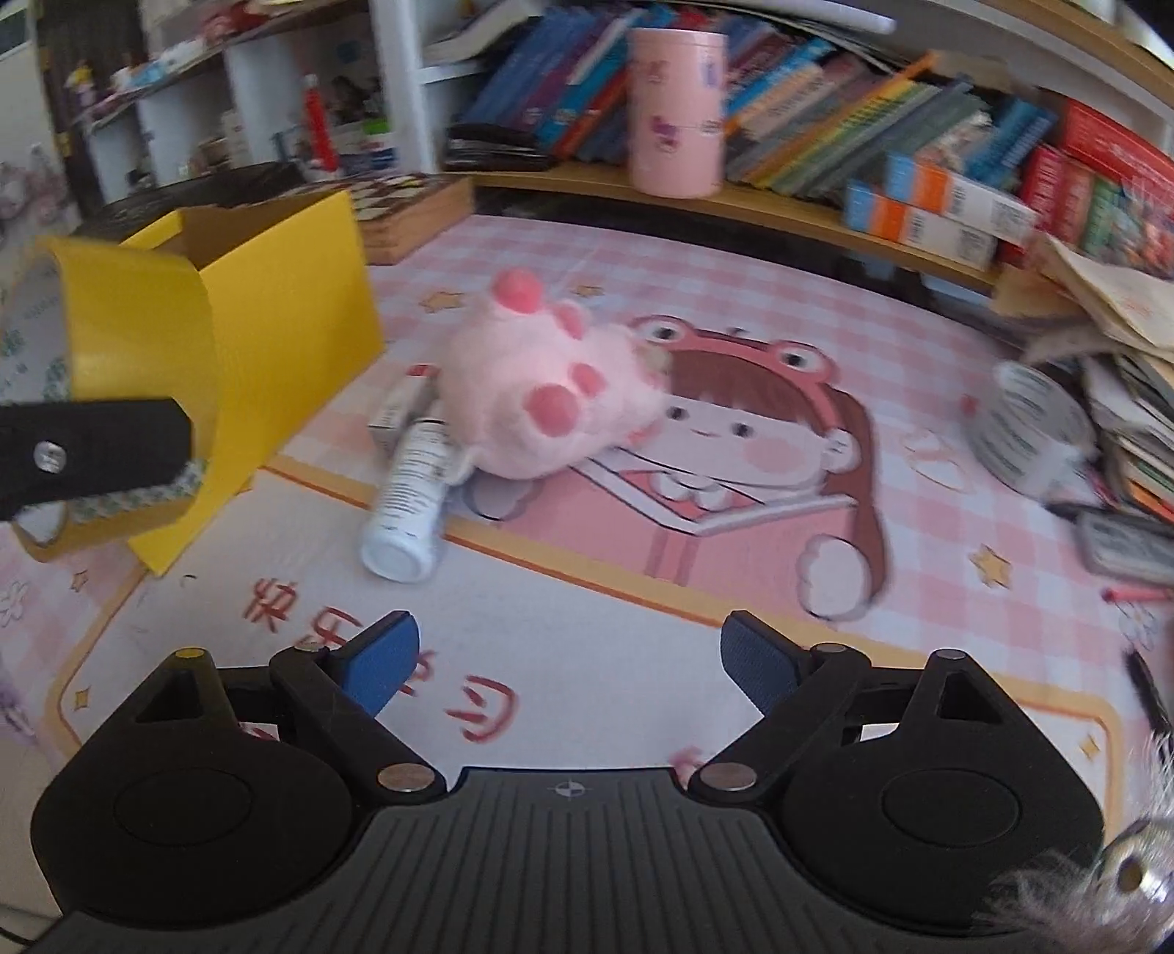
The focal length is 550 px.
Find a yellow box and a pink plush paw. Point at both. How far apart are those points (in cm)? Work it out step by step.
Yellow box: pixel (307, 309), depth ≈ 27.3 cm
Pink plush paw: pixel (549, 388), depth ≈ 20.4 cm
Difference in the image plane ≈ 15.3 cm
Depth difference = 27.3 - 20.4 = 6.9 cm
Total distance = √(difference in the image plane² + depth difference²) = √(15.3² + 6.9²) = 16.8 cm
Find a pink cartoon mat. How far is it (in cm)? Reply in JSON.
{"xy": [734, 514], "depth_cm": 24.4}
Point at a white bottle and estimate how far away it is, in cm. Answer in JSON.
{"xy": [410, 499], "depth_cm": 21.8}
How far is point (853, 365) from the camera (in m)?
0.323
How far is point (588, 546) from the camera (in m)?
0.236
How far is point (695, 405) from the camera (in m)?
0.298
